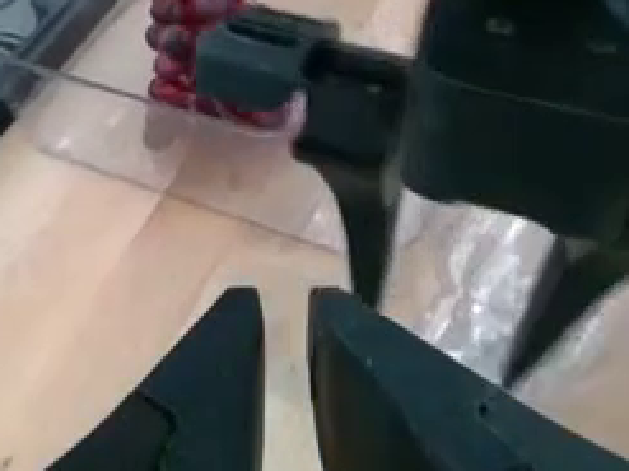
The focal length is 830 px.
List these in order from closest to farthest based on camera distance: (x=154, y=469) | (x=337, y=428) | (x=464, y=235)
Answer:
(x=154, y=469) → (x=337, y=428) → (x=464, y=235)

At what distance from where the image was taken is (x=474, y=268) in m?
0.38

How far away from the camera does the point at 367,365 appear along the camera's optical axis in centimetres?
8.3

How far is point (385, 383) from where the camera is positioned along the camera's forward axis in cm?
7.9

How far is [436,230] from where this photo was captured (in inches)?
15.33

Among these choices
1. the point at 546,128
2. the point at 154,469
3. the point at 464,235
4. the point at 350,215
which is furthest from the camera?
the point at 464,235

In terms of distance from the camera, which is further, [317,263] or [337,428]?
[317,263]

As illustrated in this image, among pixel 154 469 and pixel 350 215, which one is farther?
pixel 350 215

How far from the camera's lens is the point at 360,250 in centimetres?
27.6

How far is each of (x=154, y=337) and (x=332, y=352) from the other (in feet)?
0.95

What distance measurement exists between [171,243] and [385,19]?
0.18 meters

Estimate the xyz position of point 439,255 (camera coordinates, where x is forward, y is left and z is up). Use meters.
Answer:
(0.381, -0.054, -0.008)

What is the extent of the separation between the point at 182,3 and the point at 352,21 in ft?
0.35

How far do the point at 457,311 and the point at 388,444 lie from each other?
0.29m

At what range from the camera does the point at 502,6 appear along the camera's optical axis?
0.19 meters

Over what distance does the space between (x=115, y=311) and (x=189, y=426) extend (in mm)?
322

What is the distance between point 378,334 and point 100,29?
1.485 feet

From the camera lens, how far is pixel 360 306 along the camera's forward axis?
0.10m

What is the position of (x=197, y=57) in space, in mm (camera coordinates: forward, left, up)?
(242, 35, 53)

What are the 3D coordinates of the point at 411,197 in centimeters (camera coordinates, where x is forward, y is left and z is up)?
(40.1, -4.4, 1.9)

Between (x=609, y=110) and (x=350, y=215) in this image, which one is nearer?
(x=609, y=110)

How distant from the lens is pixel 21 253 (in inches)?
15.84

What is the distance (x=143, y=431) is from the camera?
0.07 m
